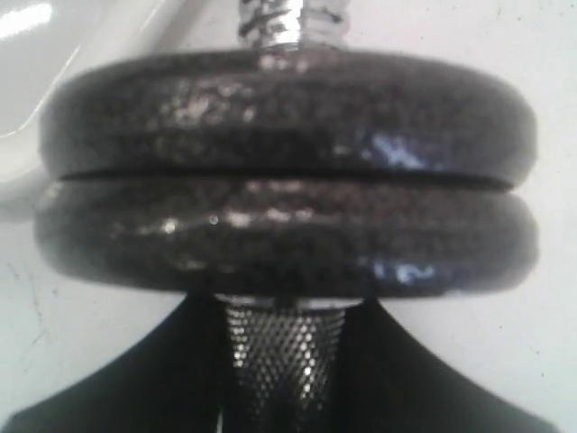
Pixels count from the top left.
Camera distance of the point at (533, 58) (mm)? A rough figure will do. Depth: 165 millimetres.
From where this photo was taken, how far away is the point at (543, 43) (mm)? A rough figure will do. That's 166 millimetres.
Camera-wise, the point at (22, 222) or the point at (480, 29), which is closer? Closer: the point at (22, 222)
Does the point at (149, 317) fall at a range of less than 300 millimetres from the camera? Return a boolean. true
